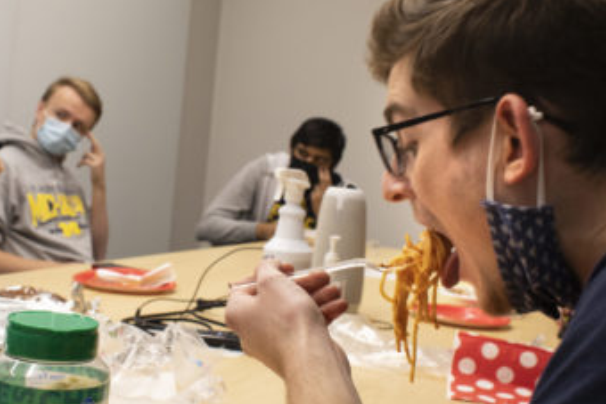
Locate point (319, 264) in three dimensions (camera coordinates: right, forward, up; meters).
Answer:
(0.04, 2.19, -0.16)

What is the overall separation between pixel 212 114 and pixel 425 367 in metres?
4.66

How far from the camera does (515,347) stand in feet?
5.29

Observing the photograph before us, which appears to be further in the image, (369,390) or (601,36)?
(369,390)

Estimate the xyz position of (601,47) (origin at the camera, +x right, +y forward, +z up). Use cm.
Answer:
(31, 93, 16)

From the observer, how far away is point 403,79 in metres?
1.03

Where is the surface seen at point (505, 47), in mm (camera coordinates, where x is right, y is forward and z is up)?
(215, 934, 167)

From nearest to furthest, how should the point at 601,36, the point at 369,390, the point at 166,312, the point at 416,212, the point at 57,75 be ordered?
the point at 601,36 < the point at 416,212 < the point at 369,390 < the point at 166,312 < the point at 57,75

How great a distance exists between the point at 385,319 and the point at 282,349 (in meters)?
1.20

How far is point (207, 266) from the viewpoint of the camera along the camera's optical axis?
8.89ft

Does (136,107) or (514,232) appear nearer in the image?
(514,232)

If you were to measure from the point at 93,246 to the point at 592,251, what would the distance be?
9.96 ft

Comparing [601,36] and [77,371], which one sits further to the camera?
[601,36]

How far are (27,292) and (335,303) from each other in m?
0.92

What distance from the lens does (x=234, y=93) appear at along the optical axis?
6092 millimetres

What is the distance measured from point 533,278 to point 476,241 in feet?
0.24

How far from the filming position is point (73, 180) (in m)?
3.50

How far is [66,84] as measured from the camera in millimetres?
3378

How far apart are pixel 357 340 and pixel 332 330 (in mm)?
73

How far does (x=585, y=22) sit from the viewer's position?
0.93m

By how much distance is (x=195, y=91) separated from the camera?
588 cm

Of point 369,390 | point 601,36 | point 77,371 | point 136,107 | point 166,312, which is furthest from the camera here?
point 136,107

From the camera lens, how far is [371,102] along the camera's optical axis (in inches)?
225
